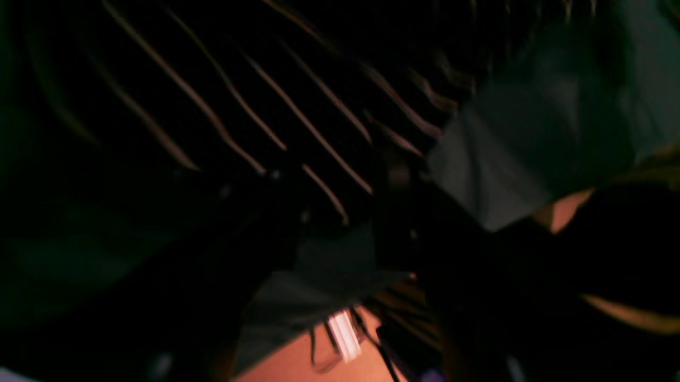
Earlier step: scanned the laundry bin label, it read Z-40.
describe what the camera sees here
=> A dark close-up of rumpled fabric, some striped and some plain dark green-grey, with dark gripper fingers in front and a bit of pinkish surface showing below.
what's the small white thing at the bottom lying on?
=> the pinkish-orange surface
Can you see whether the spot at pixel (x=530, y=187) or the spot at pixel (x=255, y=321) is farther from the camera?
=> The spot at pixel (x=530, y=187)
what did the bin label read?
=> Z-40
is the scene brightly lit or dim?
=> It's dim, with most of the view in deep shadow.
